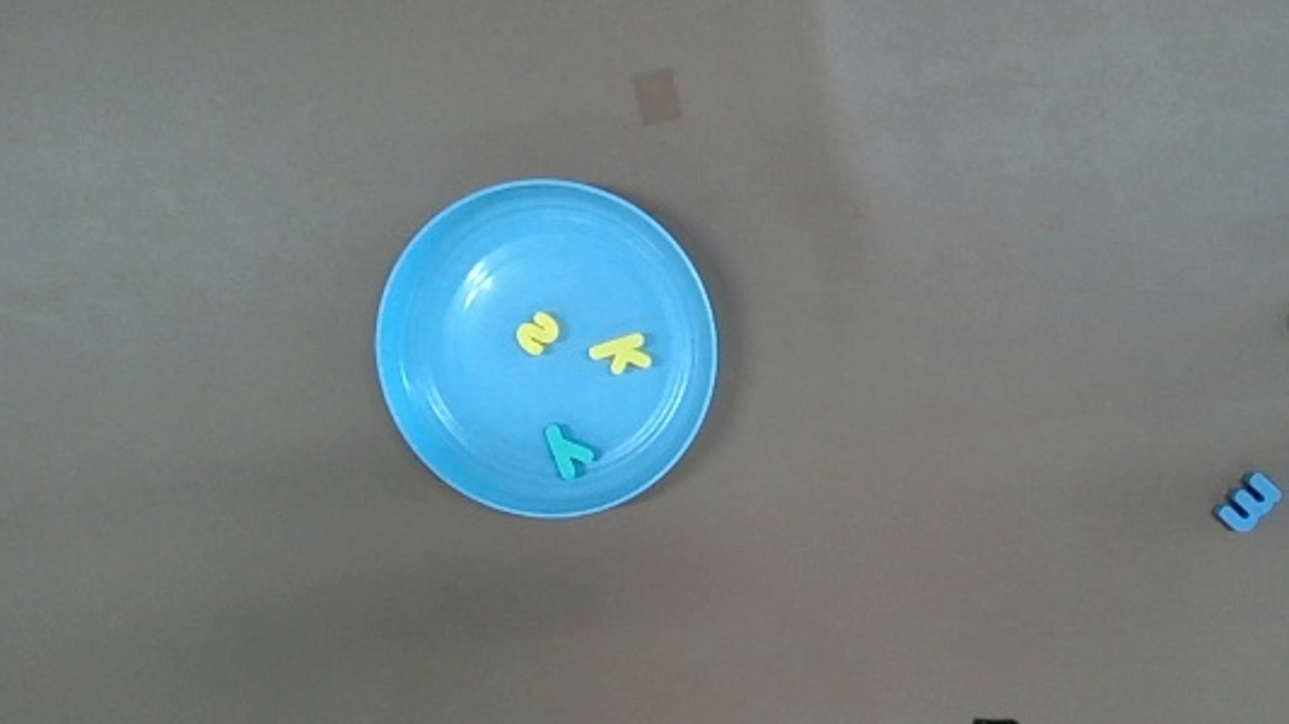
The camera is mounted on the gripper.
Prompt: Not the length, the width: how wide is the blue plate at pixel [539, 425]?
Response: 196 millimeters

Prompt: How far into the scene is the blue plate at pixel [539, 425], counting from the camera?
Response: 568 millimeters

